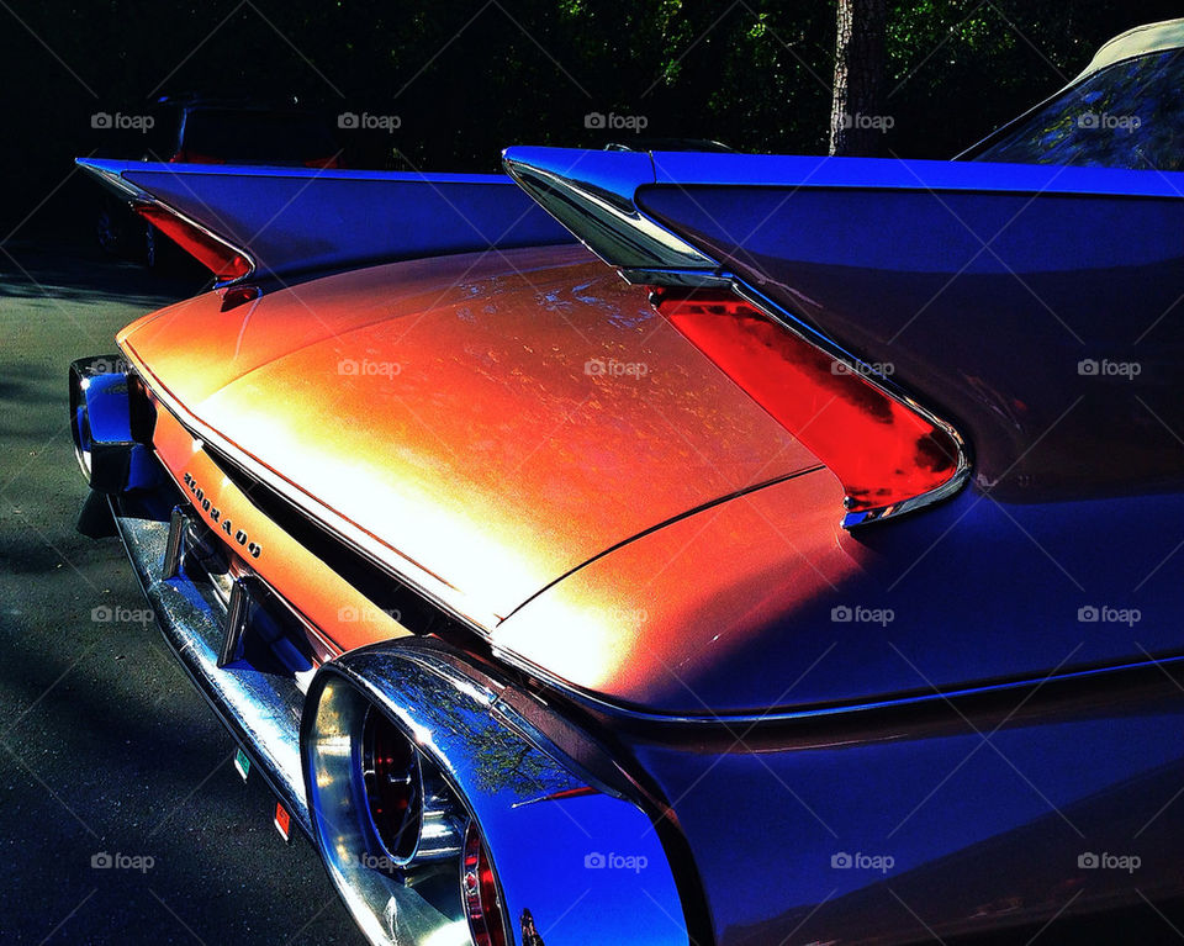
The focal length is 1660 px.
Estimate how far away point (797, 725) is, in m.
1.85
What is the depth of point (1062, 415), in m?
1.93
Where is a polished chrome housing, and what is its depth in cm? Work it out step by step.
Location: (688, 267)
Edges: (511, 148), (962, 485)
Span in pixels = √((962 − 511)² + (485 − 148)²) = 563 px
Actual span ≈ 61.7 cm
Distance = focal length × actual span / span in pixels = 1660 × 61.7 / 563 = 181.9 cm
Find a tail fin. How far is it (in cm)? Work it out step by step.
Location: (322, 213)
Edges: (78, 162), (566, 232)
Span in pixels = √((566 − 78)² + (232 − 162)²) = 493 px
Actual span ≈ 94.8 cm
Distance = focal length × actual span / span in pixels = 1660 × 94.8 / 493 = 319.2 cm
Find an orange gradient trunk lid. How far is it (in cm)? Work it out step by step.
Location: (470, 410)
Edges: (120, 341), (825, 474)
Span in pixels = √((825 − 120)² + (474 − 341)²) = 717 px
Actual span ≈ 103.9 cm
Distance = focal length × actual span / span in pixels = 1660 × 103.9 / 717 = 240.5 cm
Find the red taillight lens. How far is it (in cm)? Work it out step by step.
Location: (822, 402)
Edges: (659, 289), (937, 489)
Span in pixels = √((937 − 659)² + (489 − 289)²) = 342 px
Actual span ≈ 39.1 cm
Distance = focal length × actual span / span in pixels = 1660 × 39.1 / 342 = 189.8 cm
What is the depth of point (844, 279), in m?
1.85
